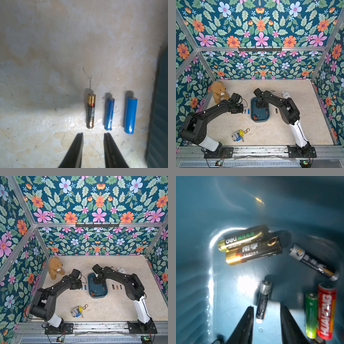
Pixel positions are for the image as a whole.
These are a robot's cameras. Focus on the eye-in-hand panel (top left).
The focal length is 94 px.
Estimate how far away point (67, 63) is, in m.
0.115
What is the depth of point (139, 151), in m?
0.157
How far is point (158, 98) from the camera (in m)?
0.131
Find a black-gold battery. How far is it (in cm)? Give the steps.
Pixel: (91, 111)
Edge pixels: (89, 128), (91, 93)
Size in pixels = √((91 - 89)² + (128 - 93)²) = 35 px
Actual size ≈ 4.5 cm
Distance from the camera = focal length × actual size / size in pixels = 94 × 4.5 / 35 = 12.1 cm
